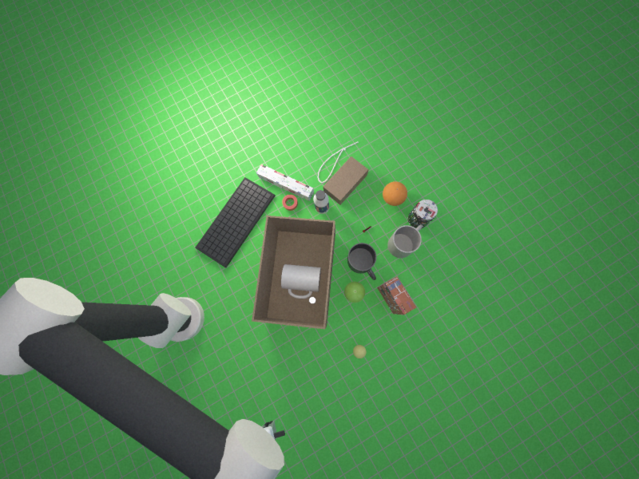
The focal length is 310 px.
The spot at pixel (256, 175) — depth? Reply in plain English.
The spot at pixel (256, 175) is at a depth of 112.1 centimeters.

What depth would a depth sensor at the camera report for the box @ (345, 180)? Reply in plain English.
Seen from the camera, the box @ (345, 180) lies at a depth of 104.7 centimeters.

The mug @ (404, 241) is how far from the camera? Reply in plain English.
From the lens, the mug @ (404, 241) is about 103.6 centimeters away.

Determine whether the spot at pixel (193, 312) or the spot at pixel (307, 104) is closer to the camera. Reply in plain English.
Weighing the spot at pixel (193, 312) against the spot at pixel (307, 104) for camera distance, the nearer is the spot at pixel (193, 312).

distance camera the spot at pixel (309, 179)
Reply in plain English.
The spot at pixel (309, 179) has a depth from the camera of 110.7 centimeters.

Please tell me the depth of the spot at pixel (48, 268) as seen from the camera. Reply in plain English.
Looking through the camera, the spot at pixel (48, 268) is about 108.7 centimeters away.

